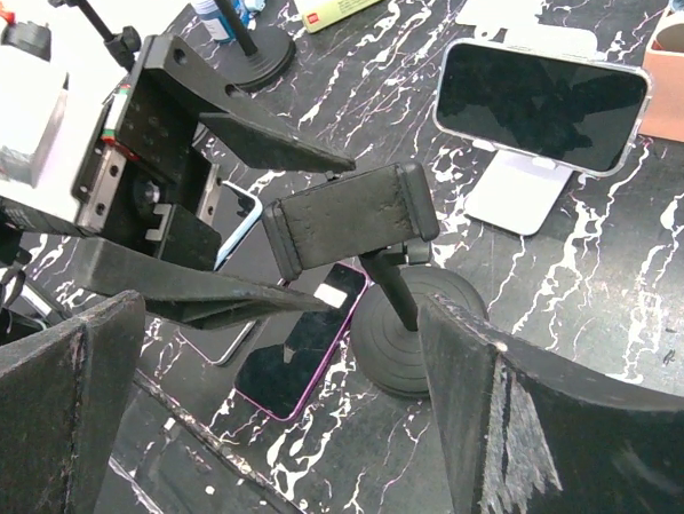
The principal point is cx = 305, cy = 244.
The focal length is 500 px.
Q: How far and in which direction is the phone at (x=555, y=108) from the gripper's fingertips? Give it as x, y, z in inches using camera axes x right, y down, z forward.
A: (7.5, -4.6, 8.3)
